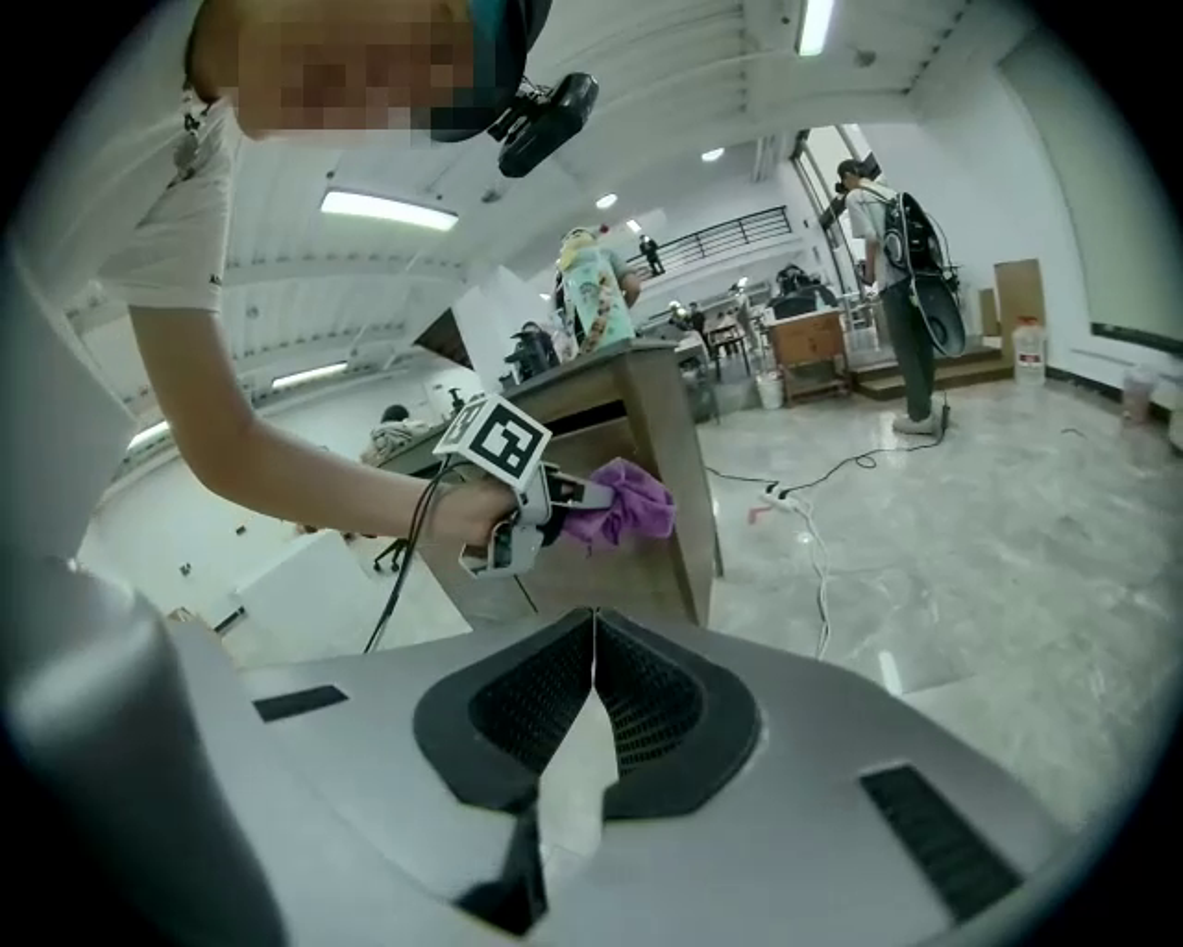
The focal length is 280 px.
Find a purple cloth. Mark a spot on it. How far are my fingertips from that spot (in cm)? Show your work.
Where the fingertips would meet: at (576, 603), depth ≈ 10.7 cm
Purple cloth: at (642, 507), depth ≈ 33.4 cm
Forward = object depth - fingertip depth = 33.4 - 10.7 = 22.7 cm
Right of the fingertips ≈ 6.6 cm
Down from the fingertips ≈ -1.0 cm
Distance = √(forward² + right² + down²) = √(22.7² + 6.6² + (-1.0)²) = 23.7 cm
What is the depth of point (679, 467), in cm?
45.7
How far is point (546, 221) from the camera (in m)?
2.56
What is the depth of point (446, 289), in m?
3.22
